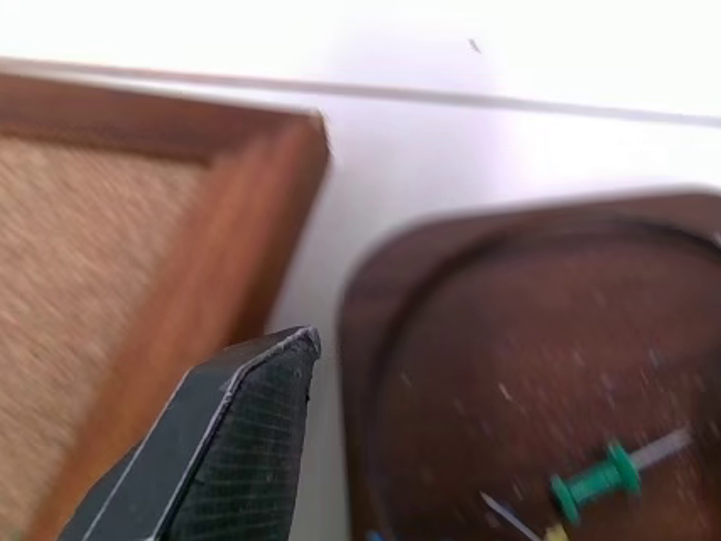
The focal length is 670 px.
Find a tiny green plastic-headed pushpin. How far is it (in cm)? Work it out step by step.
Position in the image: (618, 472)
Edges: (558, 501), (688, 432)
Size in pixels = sqrt((688 - 558)^2 + (501 - 432)^2) = 147 px
True size: about 2.8 cm
Depth = focal length * true size / size in pixels = 670 * 2.8 / 147 = 12.8 cm
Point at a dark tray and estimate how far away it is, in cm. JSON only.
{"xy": [514, 340], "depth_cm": 13.4}
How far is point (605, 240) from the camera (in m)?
0.145
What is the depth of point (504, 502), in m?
0.118
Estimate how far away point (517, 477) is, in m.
0.120
